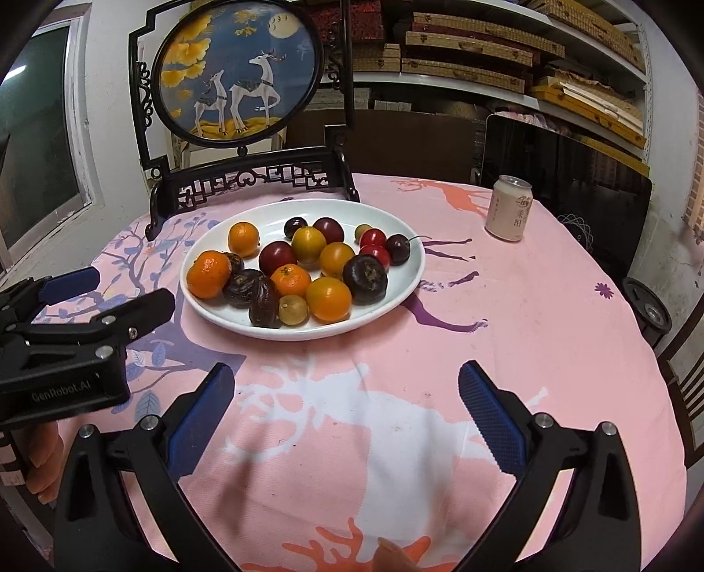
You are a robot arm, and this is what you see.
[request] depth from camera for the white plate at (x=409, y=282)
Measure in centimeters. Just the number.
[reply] 22.8
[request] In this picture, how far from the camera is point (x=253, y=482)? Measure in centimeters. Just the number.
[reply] 12.7
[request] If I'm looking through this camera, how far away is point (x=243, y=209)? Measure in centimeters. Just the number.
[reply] 44.0
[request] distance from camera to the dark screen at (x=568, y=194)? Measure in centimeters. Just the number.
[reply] 81.9
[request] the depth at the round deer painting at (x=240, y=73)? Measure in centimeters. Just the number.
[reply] 32.1
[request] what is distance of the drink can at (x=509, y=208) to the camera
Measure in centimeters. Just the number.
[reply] 32.3
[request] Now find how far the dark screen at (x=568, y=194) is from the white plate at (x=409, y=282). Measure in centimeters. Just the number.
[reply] 113.4
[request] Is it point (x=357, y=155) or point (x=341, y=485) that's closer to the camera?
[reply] point (x=341, y=485)
